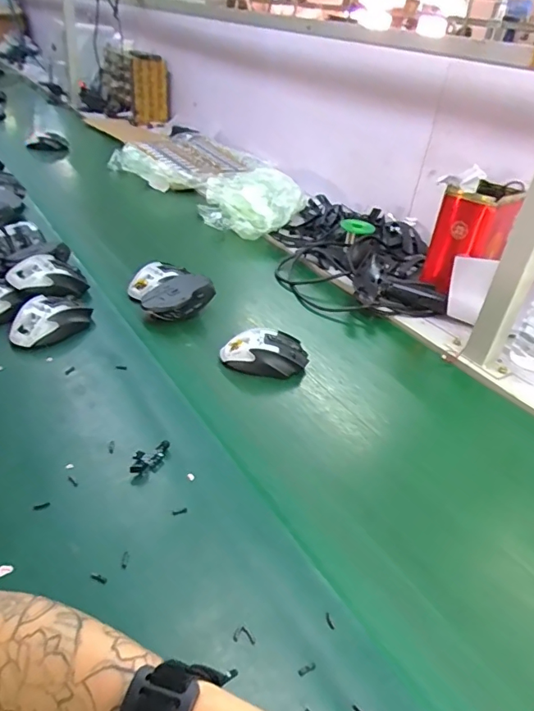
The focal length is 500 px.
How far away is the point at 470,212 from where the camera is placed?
797 millimetres

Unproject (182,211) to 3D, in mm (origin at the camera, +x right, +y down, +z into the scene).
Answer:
(-216, -368, 1263)

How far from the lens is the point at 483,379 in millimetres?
715

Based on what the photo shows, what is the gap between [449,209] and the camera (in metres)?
0.818

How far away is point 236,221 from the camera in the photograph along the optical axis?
3.353ft

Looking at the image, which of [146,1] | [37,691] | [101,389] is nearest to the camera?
[37,691]

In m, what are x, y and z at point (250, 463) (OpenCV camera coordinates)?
(-0.017, 0.115, 0.527)

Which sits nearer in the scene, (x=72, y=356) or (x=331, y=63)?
(x=72, y=356)

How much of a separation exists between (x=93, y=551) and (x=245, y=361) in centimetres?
30.6

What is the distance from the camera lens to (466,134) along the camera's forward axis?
38.39 inches

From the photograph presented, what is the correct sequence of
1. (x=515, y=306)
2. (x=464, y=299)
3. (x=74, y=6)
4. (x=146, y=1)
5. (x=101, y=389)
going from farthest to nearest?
(x=146, y=1)
(x=74, y=6)
(x=464, y=299)
(x=515, y=306)
(x=101, y=389)

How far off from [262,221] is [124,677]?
2.926 feet

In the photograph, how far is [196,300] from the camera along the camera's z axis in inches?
29.33

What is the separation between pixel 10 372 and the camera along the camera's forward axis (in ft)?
1.999

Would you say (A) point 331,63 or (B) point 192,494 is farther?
(A) point 331,63

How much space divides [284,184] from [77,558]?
3.008ft

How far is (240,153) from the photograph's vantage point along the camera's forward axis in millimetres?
1459

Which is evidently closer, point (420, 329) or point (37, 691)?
point (37, 691)

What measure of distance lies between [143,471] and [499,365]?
0.528m

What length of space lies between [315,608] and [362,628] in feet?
0.129

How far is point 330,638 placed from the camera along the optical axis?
1.262 feet

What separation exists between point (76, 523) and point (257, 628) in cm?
18.3

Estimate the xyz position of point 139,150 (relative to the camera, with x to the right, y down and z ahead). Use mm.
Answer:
(-334, -539, 1300)
